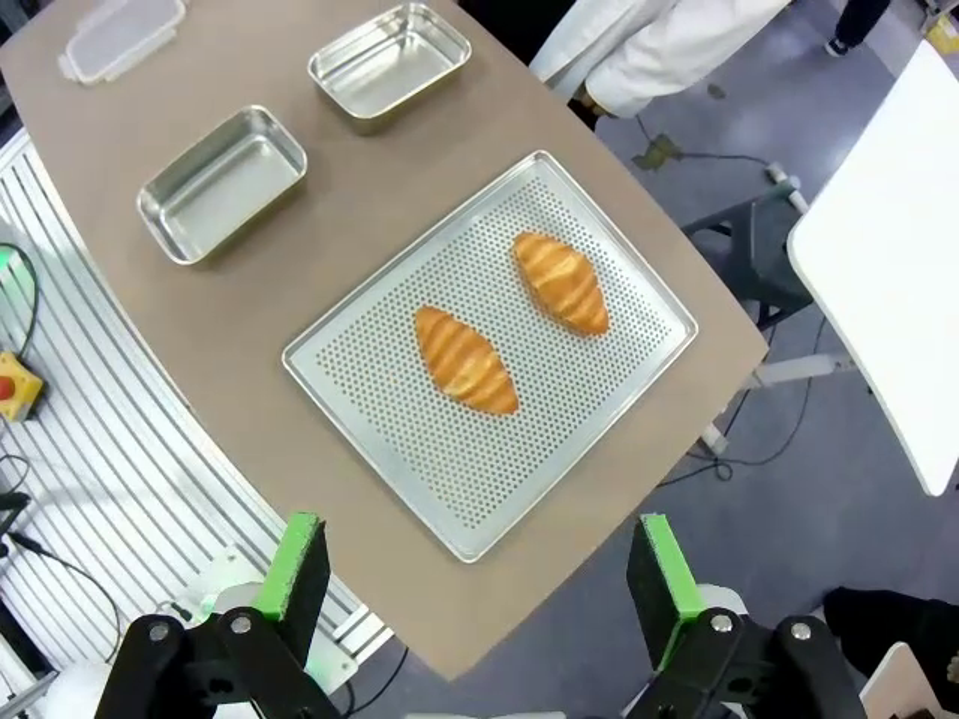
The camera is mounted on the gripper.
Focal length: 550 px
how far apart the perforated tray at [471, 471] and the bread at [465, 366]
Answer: 0.119 m.
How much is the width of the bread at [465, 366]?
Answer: 0.069 m.
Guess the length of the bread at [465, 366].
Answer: 0.132 m.
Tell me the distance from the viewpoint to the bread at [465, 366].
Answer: 0.556 m.
